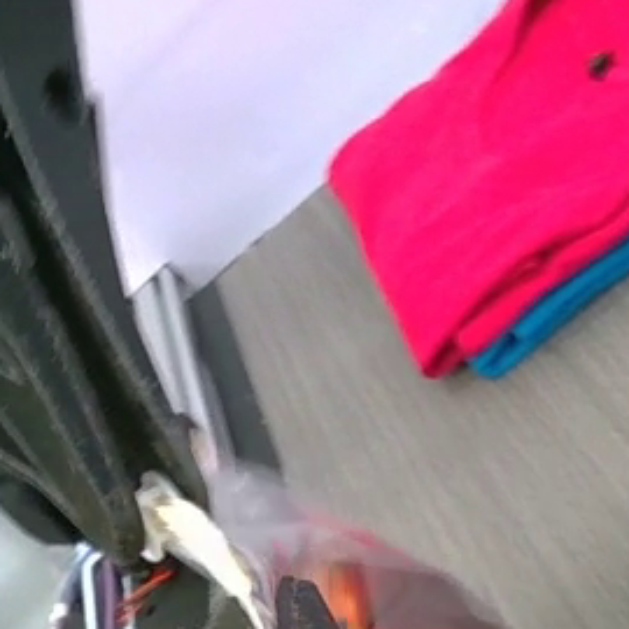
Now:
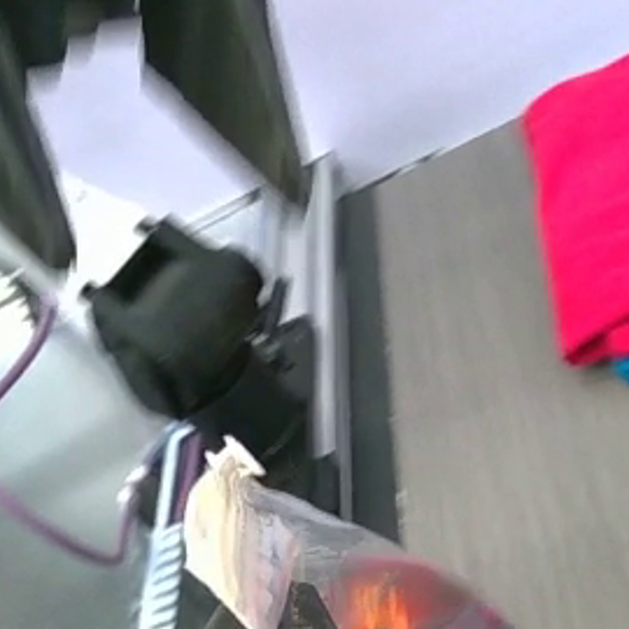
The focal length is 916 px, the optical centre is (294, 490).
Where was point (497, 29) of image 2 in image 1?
[286, 110]
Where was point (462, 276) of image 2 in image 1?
[315, 332]
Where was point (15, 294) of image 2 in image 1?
out of view
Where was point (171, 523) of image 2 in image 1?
out of view
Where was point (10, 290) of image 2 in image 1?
out of view
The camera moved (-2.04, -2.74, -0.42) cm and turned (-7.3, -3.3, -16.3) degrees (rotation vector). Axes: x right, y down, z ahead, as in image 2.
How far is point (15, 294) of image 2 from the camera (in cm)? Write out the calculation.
Match in image 1: out of view, so can't triangulate
Estimated depth ≈ 93.1 cm
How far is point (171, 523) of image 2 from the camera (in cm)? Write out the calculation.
Match in image 1: out of view, so can't triangulate
Estimated depth ≈ 57.6 cm
